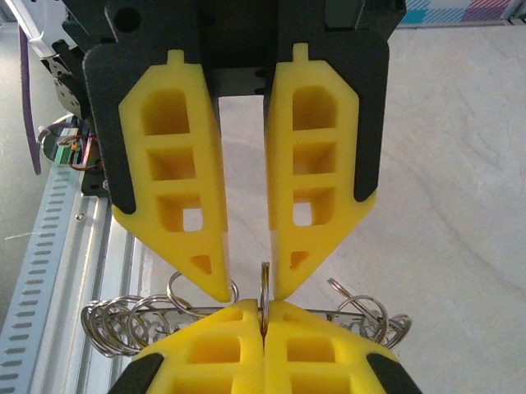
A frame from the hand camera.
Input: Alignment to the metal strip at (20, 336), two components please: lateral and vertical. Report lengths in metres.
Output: 0.235 m left and 0.187 m down
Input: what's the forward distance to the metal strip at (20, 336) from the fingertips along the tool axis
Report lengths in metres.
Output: 0.152 m
